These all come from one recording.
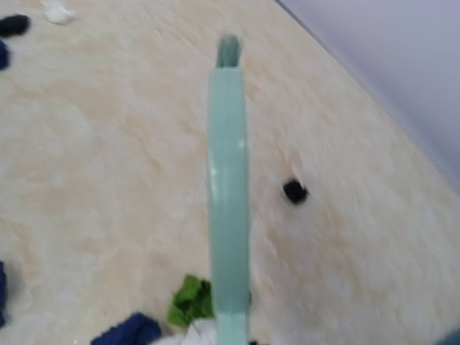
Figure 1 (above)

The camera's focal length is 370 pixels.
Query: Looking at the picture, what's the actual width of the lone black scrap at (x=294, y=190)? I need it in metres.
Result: approximately 0.017m
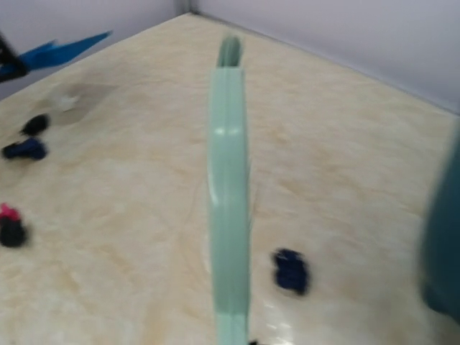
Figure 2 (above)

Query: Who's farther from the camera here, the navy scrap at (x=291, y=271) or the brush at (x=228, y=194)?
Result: the navy scrap
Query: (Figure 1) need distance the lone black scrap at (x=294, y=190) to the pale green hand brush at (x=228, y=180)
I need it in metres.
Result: approximately 0.259m
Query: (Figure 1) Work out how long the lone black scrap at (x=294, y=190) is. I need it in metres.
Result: approximately 0.025m
